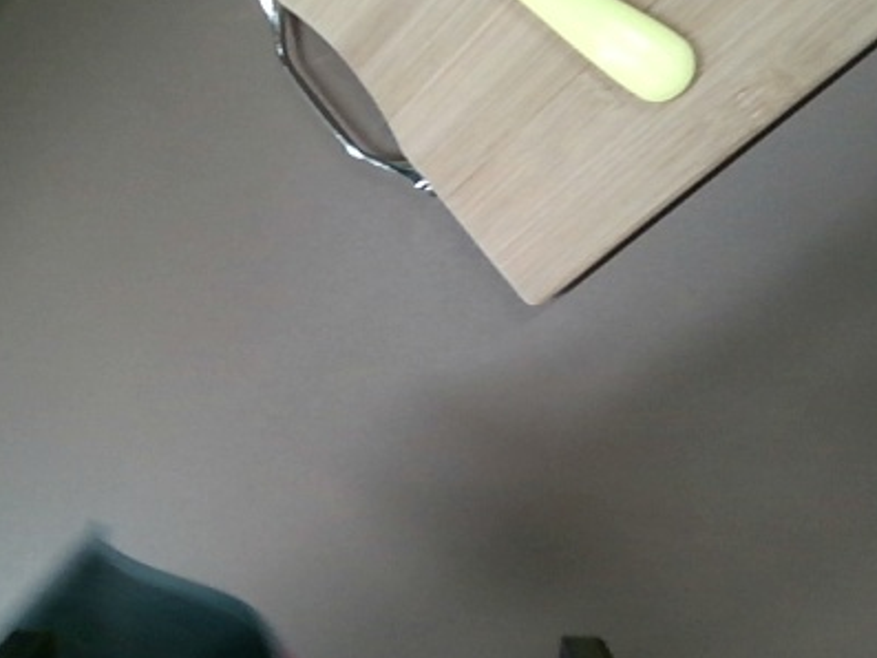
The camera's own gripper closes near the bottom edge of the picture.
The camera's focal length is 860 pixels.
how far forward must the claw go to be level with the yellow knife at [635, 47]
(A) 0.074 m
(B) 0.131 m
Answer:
(B)
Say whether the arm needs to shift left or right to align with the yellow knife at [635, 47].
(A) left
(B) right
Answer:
(B)
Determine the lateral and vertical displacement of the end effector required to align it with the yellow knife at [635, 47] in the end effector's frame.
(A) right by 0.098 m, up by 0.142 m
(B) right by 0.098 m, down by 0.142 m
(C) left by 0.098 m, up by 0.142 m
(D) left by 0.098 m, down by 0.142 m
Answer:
(A)
